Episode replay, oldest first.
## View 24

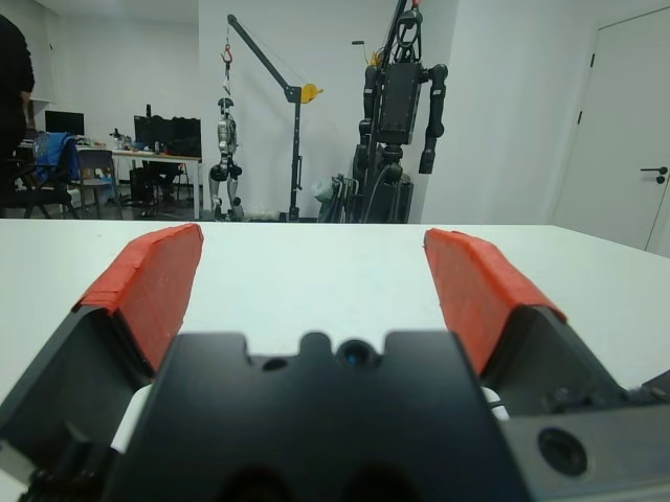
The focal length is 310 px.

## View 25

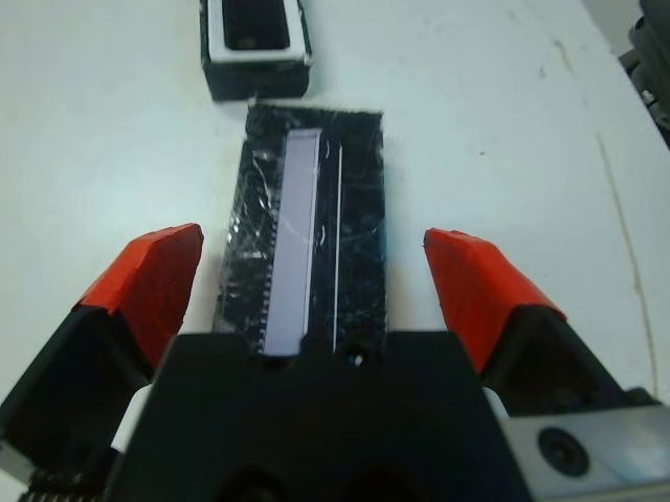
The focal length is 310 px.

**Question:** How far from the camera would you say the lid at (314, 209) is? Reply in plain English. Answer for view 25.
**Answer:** 11 cm or so.

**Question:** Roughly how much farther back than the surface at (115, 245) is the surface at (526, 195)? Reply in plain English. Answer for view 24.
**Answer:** Close to 195 cm.

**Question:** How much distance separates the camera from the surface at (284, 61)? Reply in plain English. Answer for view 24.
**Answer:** Around 248 cm.

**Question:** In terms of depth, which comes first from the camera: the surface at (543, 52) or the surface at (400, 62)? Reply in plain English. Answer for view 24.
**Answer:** Should be the surface at (400, 62).

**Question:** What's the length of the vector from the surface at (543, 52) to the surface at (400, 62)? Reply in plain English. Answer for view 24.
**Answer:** Close to 143 cm.

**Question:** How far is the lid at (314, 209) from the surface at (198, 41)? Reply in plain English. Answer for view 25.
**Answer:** approx 14 cm

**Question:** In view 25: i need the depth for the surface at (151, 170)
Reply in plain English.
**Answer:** The camera is 15 cm from the surface at (151, 170).

